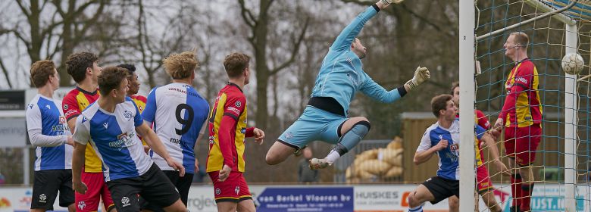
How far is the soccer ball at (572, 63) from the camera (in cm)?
1599.2
